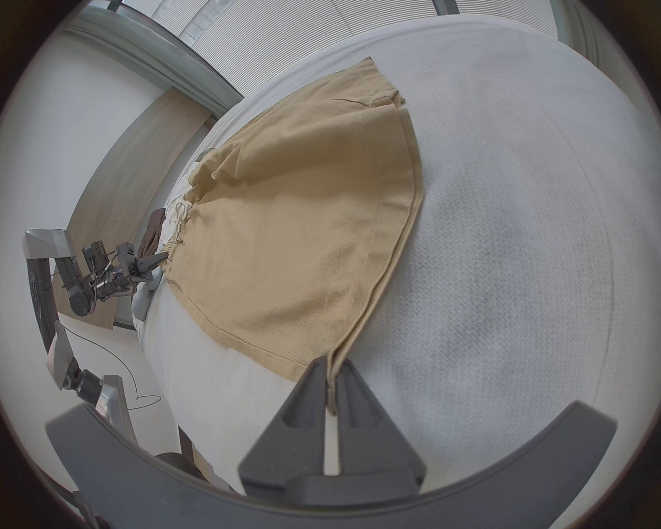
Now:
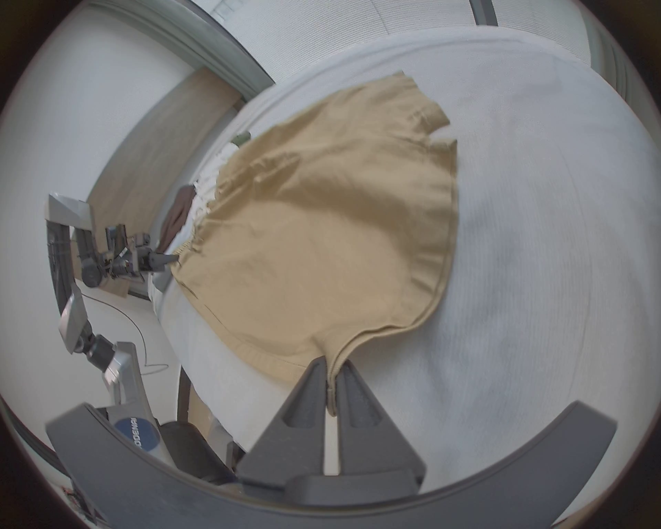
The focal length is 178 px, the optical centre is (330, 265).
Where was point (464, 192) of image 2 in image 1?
[429, 167]
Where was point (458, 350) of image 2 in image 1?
[441, 384]
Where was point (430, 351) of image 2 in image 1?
[401, 387]
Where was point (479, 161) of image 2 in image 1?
[445, 130]
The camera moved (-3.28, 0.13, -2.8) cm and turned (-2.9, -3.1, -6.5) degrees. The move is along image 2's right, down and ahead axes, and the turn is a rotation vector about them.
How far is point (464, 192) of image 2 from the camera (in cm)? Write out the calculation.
In image 1: (429, 167)
Lens distortion: too large to triangulate
Depth by eye ≈ 11.0 cm
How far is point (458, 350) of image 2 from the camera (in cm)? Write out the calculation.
In image 1: (441, 384)
Lens distortion: too large to triangulate
Depth by eye ≈ 8.7 cm
